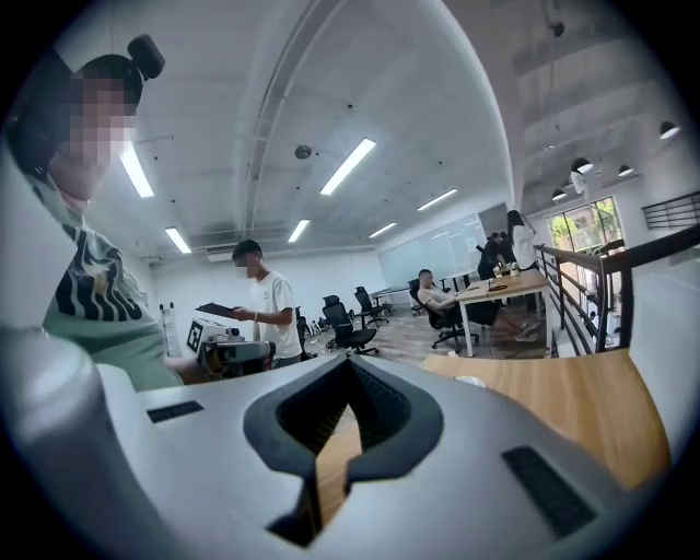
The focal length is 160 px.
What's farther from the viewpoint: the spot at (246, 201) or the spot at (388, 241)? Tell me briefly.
The spot at (388, 241), I'd say.

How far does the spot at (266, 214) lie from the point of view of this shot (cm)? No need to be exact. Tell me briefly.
Close to 398cm.

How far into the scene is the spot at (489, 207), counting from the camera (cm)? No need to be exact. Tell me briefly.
370cm or so.

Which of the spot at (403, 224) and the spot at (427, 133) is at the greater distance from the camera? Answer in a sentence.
The spot at (403, 224) lies farther out.

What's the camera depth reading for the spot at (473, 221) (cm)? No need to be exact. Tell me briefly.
415cm, roughly.

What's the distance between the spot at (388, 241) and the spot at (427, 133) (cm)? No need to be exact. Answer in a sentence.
They're about 431cm apart.

